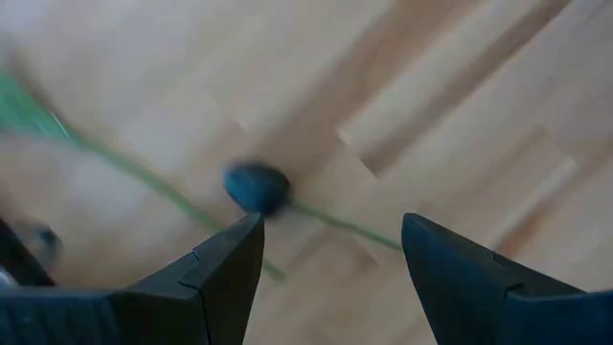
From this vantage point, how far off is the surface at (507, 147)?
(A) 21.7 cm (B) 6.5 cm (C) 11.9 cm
(A)
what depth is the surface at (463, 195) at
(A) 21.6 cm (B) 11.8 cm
(A)
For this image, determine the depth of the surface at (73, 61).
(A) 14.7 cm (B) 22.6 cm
(B)
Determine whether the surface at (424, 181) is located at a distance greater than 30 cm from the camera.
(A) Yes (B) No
(B)
